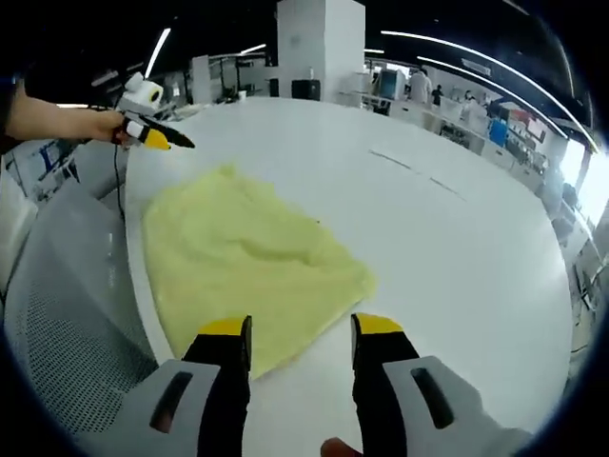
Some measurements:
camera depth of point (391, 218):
28.5 centimetres
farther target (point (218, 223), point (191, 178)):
Point (191, 178)
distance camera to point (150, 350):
13.6 centimetres
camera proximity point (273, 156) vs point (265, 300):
Point (265, 300)
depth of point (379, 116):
85.8 centimetres
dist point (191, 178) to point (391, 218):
40.3 centimetres
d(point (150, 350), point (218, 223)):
19.3 centimetres
